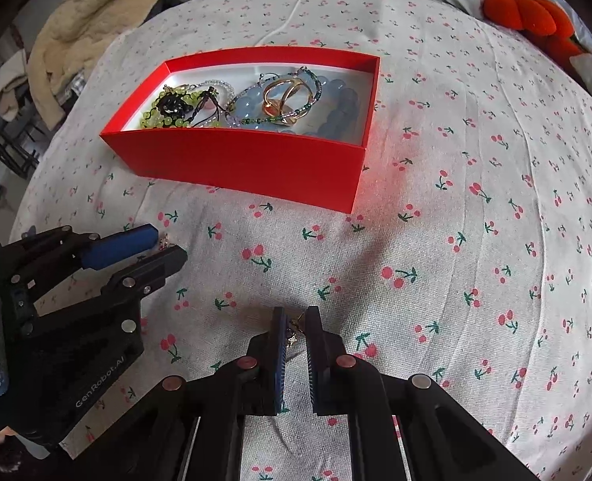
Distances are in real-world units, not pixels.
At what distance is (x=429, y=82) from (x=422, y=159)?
10.6 cm

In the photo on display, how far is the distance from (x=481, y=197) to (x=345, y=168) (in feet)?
0.35

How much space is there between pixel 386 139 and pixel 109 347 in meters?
0.20

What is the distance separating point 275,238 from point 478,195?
139 millimetres

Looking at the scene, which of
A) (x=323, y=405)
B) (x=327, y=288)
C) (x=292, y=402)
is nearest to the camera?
(x=323, y=405)

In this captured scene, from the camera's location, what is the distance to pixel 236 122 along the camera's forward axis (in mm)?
126

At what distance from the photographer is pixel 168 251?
5.10 inches

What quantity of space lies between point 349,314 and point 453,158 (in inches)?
5.29

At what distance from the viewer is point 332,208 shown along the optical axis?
14.1 centimetres

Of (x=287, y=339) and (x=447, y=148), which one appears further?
(x=447, y=148)

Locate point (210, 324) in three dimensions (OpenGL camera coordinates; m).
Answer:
(-0.048, -0.046, -0.125)

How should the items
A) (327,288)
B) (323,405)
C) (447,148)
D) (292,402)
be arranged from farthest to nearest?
(447,148), (327,288), (292,402), (323,405)

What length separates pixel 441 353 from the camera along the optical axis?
0.333 ft

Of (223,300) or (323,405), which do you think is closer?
(323,405)

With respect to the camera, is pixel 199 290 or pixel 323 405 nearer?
pixel 323 405

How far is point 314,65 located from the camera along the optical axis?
0.455 feet

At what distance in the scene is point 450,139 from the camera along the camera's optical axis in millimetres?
150

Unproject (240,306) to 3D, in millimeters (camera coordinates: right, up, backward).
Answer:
(-30, -36, -128)

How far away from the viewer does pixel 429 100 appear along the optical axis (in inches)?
6.52

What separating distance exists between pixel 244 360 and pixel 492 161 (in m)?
0.21

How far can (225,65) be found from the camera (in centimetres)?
15.2

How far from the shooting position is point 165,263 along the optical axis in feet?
0.41

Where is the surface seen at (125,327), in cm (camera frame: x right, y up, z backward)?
(-7.3, -3.6, -8.1)
